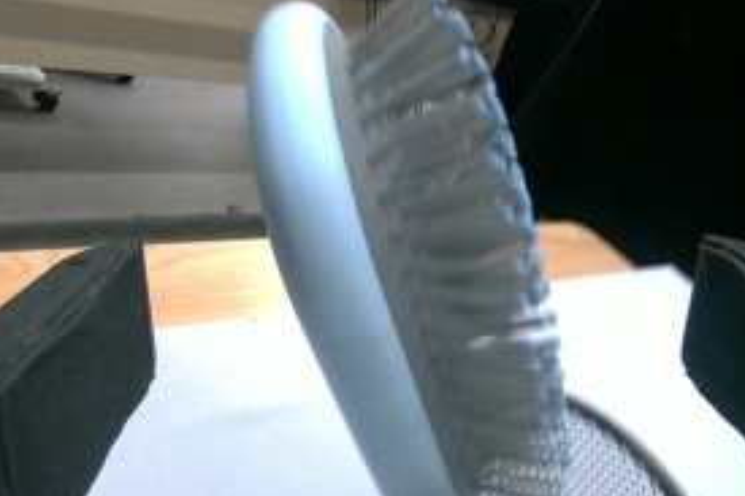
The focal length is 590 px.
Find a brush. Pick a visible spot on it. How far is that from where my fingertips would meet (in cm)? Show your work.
Where the fingertips would meet: pixel (406, 266), depth ≈ 11.4 cm
Brush: pixel (391, 188), depth ≈ 9.0 cm
Ahead = object depth - fingertip depth = 9.0 - 11.4 = -2.4 cm
Right of the fingertips ≈ -0.4 cm
Down from the fingertips ≈ -1.3 cm
Distance = √(ahead² + right² + down²) = √((-2.4)² + (-0.4)² + (-1.3)²) = 2.8 cm
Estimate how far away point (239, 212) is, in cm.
154.2
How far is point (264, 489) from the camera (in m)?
0.245
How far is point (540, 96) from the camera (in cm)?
130.7
